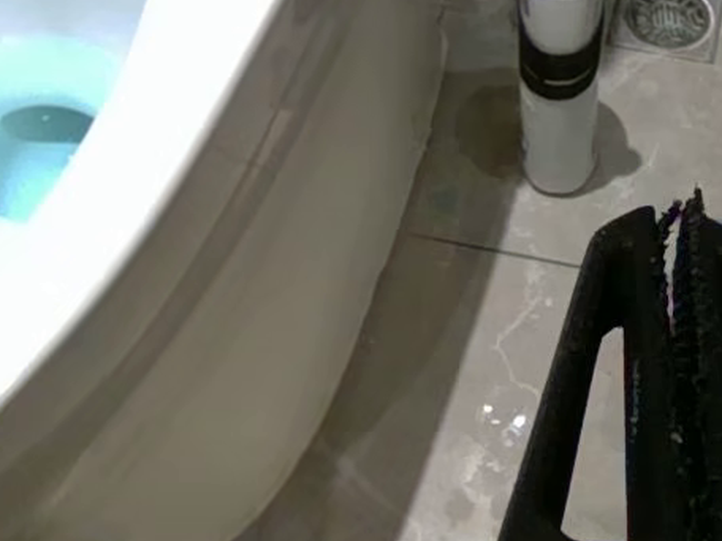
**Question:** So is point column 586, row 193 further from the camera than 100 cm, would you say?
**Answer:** no

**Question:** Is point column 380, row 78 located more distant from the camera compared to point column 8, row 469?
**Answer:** yes

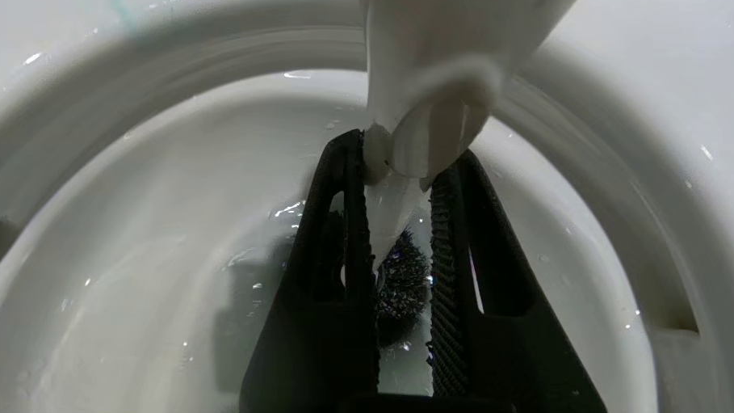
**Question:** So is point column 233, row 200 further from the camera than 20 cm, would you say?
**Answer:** yes

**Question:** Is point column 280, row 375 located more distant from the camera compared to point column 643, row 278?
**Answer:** no

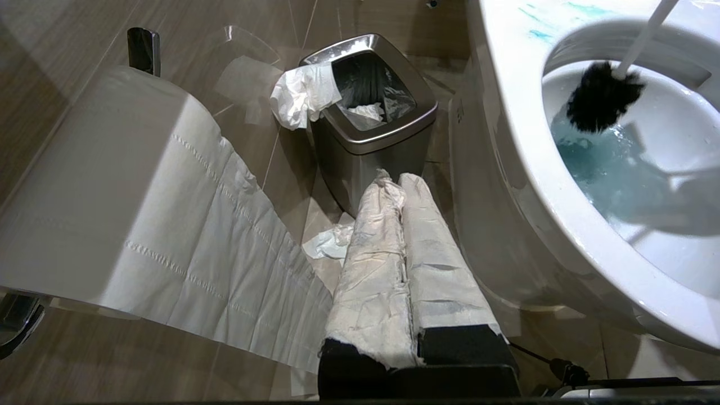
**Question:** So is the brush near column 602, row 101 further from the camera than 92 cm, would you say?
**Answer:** no

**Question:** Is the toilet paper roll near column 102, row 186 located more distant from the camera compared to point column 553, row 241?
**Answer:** no

